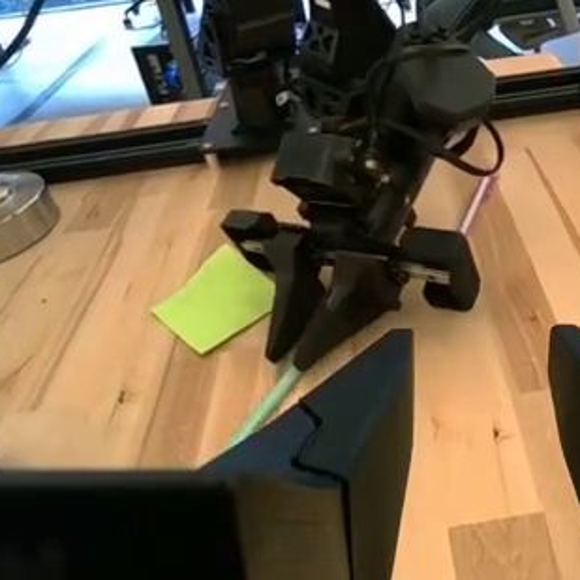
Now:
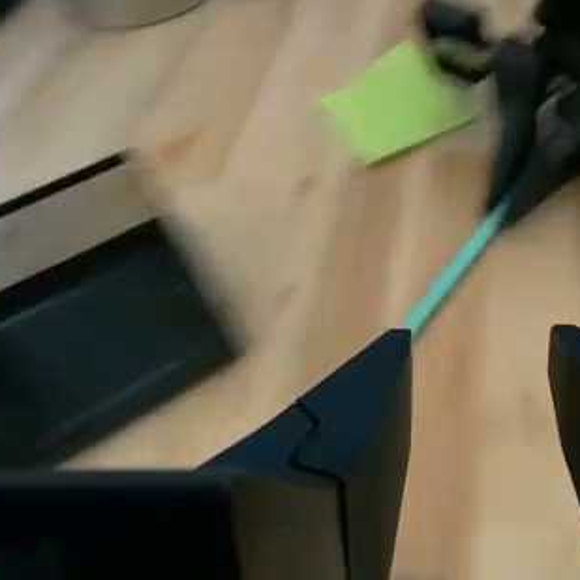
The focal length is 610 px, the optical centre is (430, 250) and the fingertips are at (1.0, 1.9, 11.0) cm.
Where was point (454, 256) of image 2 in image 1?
[251, 413]
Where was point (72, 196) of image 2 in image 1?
out of view
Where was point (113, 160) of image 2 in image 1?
out of view
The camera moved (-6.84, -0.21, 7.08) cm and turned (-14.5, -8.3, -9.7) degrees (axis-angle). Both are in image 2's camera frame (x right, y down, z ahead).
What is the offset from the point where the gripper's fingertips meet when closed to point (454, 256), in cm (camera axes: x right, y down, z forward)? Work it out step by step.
Match in image 1: (251, 413)
Lens distortion: small
Without the rotation = (251, 413) rotated by (14.5, 8.3, 9.7) degrees = (337, 230)
Shift in x = 337 - 454 = -117 px
Pixels from centre = 337 - 430 = -93 px
Depth = (focal length * move right - pixels from centre * move ahead) / shift = (610 * (-6.84) - (-93) * 7.08) / (-117) = (-4172.4 - (-658.44)) / (-117) = -3513.96 / (-117) = 30.0 cm
Right of the camera = (x - centre x) * depth / focal length = (454 - 430) * 30.0 / 610 = 1.2 cm
Down from the camera = (y - centre y) * depth / focal length = (256 - 250) * 30.0 / 610 = 0.3 cm
Offset = (right, down, depth) - fingertips = (1.2, 0.3, 30.0) - (1.0, 1.9, 11.0) = (0.2, -1.6, 19.0) cm
If I closed now, would that point be between the fingertips? no
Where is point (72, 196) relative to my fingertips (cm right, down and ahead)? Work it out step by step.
Match in image 1: out of view, so can't triangulate
Depth ~ 28.2 cm
Right of the camera = (x - centre x) * depth / focal length = (72 - 430) * 28.2 / 610 = -16.6 cm
Down from the camera = (y - centre y) * depth / focal length = (196 - 250) * 28.2 / 610 = -2.5 cm
Offset = (right, down, depth) - fingertips = (-16.6, -2.5, 28.2) - (1.0, 1.9, 11.0) = (-17.6, -4.4, 17.2) cm
If I closed now, would that point be between the fingertips? no
